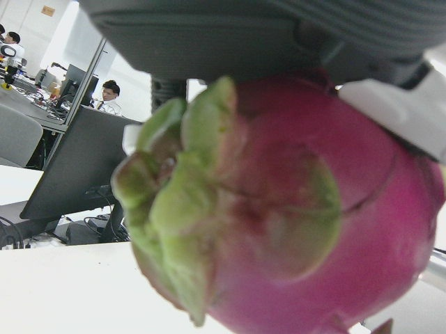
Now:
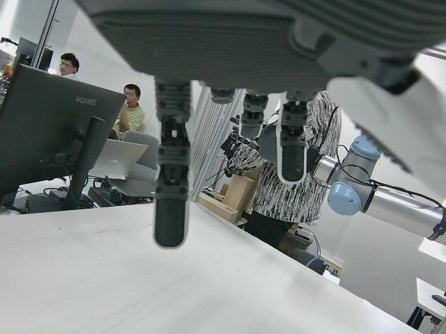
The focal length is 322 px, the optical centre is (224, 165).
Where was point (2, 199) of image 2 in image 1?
[46, 226]
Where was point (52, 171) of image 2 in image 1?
[95, 202]
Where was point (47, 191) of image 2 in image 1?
[87, 220]
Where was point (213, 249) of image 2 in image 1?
hidden
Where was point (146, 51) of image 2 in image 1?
on the gripper
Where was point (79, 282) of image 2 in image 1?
[116, 323]
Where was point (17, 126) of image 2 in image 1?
[70, 161]
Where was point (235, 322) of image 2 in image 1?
out of view
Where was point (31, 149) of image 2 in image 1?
[79, 182]
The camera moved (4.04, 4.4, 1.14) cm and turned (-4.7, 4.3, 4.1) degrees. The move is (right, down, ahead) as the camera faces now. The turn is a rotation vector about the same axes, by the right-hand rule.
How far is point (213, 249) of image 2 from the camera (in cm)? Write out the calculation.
In image 1: hidden, so can't triangulate
Estimated depth: about 94.9 cm
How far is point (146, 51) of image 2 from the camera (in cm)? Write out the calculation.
In image 1: it moves with the camera, so can't triangulate
Estimated depth: about 8.4 cm
